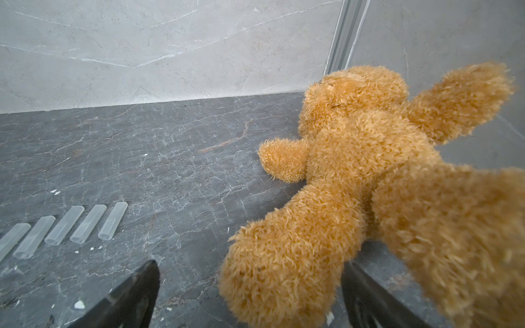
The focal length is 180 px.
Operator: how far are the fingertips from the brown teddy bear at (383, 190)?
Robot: approx. 10.6 centimetres
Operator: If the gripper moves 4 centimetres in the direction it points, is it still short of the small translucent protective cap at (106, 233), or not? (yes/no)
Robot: yes
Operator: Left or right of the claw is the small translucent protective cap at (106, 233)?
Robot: left
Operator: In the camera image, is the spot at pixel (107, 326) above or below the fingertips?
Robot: below
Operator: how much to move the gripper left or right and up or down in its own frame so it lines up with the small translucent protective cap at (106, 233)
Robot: left by 14.6 centimetres; down by 5.1 centimetres
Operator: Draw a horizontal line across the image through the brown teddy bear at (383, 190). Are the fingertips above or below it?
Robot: below
